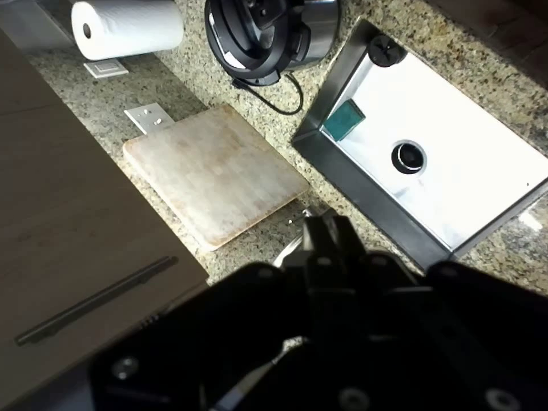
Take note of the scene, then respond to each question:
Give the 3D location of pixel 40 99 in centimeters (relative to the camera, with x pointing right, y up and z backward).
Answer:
(-39.1, 17.8, -68.5)

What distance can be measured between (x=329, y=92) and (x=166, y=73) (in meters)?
0.596

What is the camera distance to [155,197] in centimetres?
102.7

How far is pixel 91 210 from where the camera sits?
59.9 centimetres

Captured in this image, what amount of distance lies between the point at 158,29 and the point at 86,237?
2.858 feet

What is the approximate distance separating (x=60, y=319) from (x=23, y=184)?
0.217 meters

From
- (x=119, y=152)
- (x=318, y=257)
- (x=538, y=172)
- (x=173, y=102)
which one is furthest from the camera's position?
(x=173, y=102)

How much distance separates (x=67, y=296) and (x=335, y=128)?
0.883m

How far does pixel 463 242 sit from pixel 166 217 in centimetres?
76.8

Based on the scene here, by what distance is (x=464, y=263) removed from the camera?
3.230 ft

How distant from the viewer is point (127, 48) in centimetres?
120.3

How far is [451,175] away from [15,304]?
98.6cm

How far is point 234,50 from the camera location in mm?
816

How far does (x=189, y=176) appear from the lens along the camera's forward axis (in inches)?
41.78

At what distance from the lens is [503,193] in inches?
40.20

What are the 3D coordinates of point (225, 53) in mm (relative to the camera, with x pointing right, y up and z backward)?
(-102, 316, -868)

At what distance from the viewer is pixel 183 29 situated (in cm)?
128.2

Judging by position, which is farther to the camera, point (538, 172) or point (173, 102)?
point (173, 102)

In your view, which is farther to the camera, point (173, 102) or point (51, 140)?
point (173, 102)

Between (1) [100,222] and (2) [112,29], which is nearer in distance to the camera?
(1) [100,222]

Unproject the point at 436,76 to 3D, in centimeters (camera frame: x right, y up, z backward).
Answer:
(38.2, 30.4, -100.8)

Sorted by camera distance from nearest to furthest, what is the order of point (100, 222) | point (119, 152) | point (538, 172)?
point (100, 222), point (538, 172), point (119, 152)

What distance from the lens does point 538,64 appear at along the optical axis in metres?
0.815
